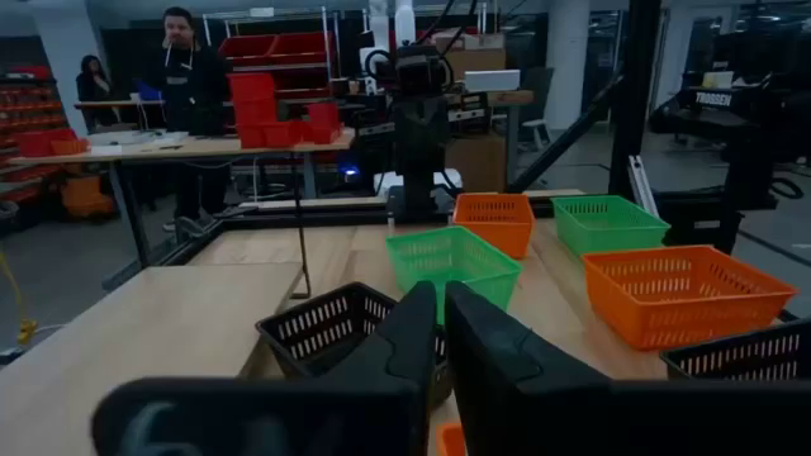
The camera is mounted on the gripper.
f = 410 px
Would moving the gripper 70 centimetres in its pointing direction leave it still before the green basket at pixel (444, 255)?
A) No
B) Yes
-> A)
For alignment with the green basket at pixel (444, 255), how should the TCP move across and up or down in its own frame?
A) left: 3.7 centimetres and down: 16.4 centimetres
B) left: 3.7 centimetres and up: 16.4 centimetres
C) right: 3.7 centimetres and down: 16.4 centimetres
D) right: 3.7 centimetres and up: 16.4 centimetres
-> C)
